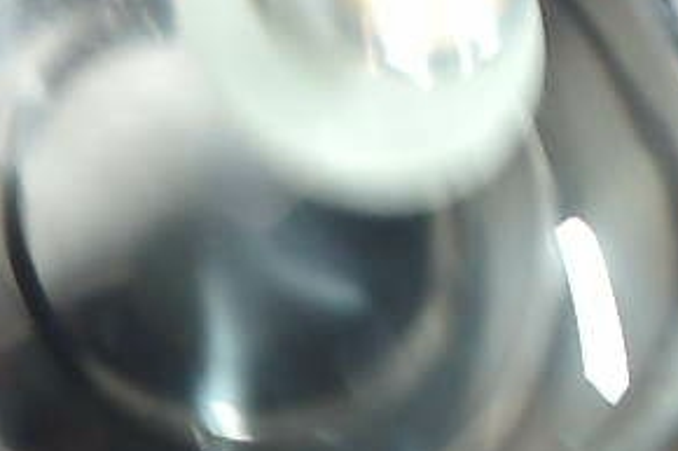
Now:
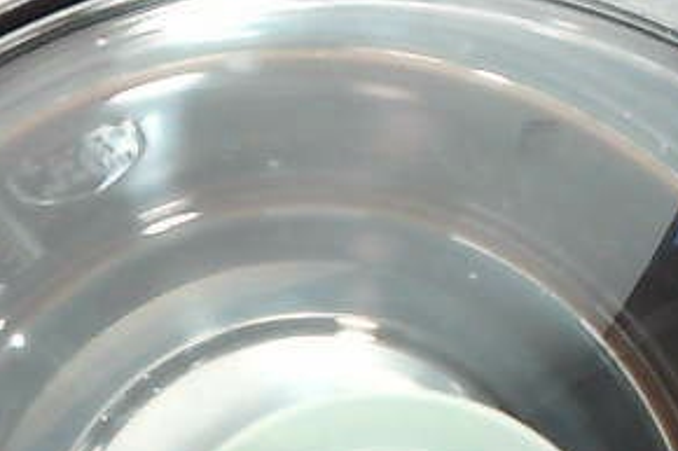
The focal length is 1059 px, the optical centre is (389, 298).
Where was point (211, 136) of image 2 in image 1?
out of view
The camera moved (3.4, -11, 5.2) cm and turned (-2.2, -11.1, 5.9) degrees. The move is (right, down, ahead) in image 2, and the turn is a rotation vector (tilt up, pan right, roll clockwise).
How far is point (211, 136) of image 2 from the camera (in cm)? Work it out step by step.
In image 1: out of view, so can't triangulate
Estimated depth: about 17.9 cm
